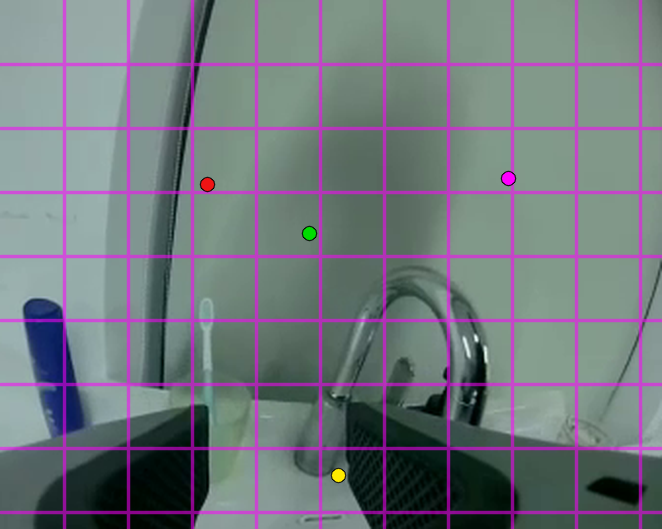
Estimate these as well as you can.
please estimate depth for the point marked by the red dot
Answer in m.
roughly 0.395 meters
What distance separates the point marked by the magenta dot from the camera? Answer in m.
roughly 0.522 meters
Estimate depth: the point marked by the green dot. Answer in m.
roughly 0.448 meters
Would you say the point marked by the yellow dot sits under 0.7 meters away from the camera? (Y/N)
Y
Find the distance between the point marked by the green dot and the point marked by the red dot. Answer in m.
roughly 0.169 meters
